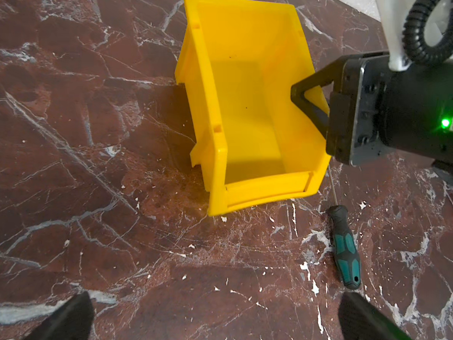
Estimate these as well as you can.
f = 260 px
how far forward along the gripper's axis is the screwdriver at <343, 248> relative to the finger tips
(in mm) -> Around 157 millimetres forward.
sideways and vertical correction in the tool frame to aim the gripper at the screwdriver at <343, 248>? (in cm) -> Shift 14.7 centimetres right and 12.6 centimetres down.
